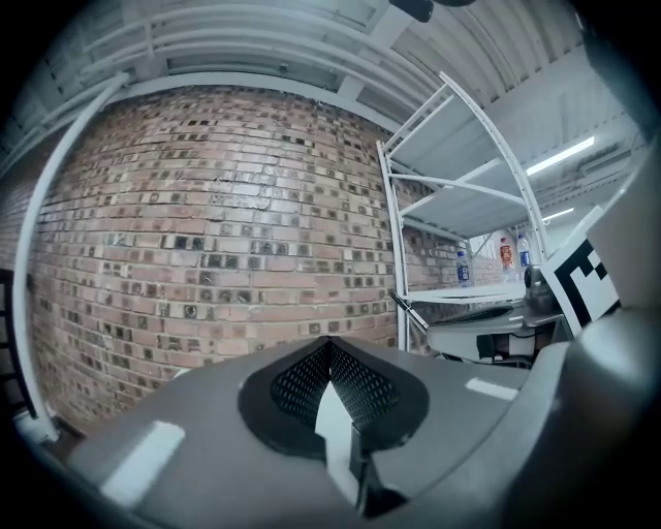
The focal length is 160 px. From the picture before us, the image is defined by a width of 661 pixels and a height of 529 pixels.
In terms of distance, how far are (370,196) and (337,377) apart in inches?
35.50

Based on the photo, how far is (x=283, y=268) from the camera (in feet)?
1.899

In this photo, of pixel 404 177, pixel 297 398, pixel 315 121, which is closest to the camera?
pixel 297 398

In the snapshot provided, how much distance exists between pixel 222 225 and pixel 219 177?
232mm

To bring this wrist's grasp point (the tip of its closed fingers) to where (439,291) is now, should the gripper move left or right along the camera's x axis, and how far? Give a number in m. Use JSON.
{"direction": "right", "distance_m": 0.437}

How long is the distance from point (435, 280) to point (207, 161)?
4.830 feet

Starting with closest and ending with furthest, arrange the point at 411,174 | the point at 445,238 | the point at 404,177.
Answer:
1. the point at 404,177
2. the point at 411,174
3. the point at 445,238

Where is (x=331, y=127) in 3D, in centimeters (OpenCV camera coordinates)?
(-0.4, -90.5, 85.1)

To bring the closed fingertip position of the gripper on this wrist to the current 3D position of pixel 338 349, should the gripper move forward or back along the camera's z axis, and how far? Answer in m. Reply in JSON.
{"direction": "back", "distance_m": 0.018}

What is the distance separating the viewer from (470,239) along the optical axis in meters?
1.261

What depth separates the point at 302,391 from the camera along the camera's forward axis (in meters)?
0.071

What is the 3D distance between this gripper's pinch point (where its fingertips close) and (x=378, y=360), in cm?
4.2

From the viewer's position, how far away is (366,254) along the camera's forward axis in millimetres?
742

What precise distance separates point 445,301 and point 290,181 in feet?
2.667

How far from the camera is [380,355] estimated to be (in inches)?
2.98

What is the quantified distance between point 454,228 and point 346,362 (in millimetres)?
1364

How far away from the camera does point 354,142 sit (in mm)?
907

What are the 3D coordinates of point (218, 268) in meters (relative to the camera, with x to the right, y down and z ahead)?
(-0.403, 0.019, 0.485)

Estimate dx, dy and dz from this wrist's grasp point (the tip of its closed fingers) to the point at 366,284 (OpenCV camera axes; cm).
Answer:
(15.2, 4.9, 60.1)

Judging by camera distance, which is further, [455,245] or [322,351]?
[455,245]

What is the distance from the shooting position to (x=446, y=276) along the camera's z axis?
1046mm

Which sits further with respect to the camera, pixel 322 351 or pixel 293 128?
pixel 293 128

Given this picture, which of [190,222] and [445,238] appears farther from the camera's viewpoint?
[445,238]

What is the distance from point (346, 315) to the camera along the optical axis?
644 mm

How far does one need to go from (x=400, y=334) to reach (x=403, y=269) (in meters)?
0.325

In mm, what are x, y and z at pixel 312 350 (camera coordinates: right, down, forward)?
(-11, 52, 85)

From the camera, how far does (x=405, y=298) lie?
69.3 cm
